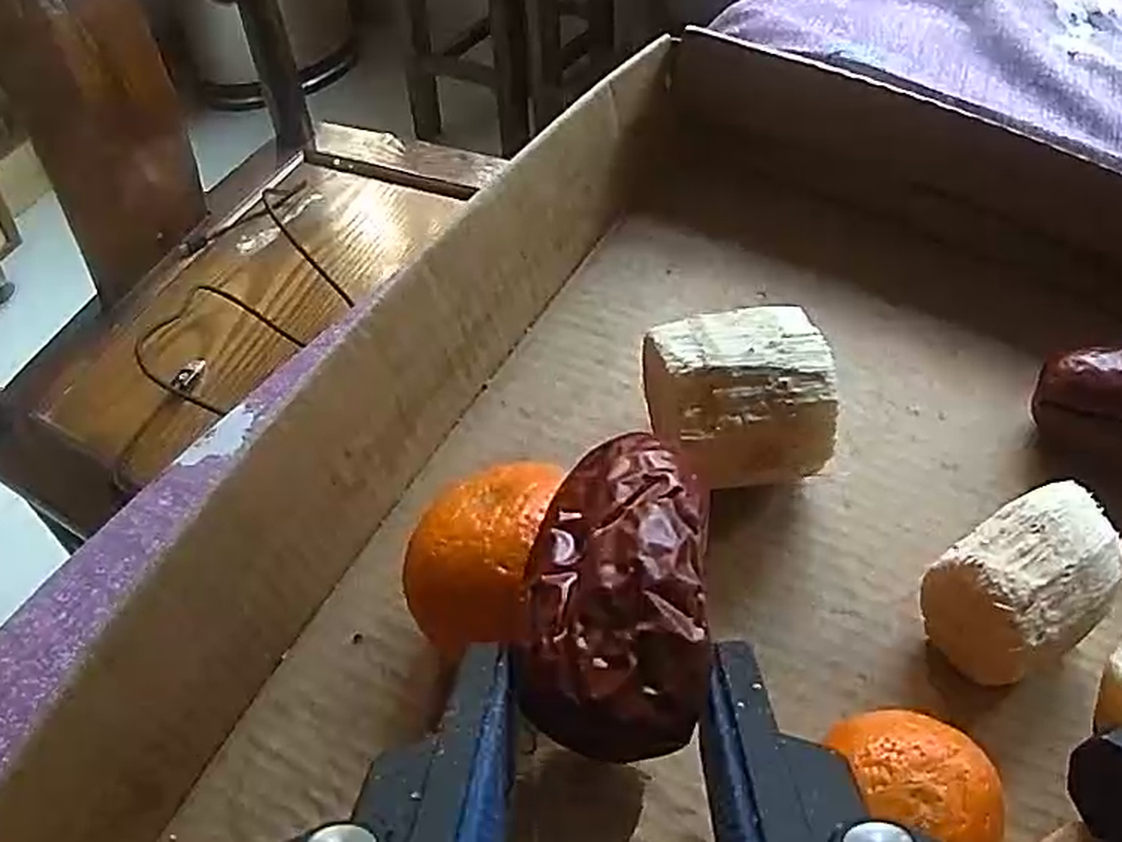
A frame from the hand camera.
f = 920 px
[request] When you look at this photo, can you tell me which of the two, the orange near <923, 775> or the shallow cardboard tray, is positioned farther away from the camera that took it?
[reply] The shallow cardboard tray is the farther one.
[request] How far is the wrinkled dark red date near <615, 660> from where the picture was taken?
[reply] It's 4.2 inches away.
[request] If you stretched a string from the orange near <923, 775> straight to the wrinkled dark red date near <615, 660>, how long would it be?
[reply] I'd say 1.9 inches.
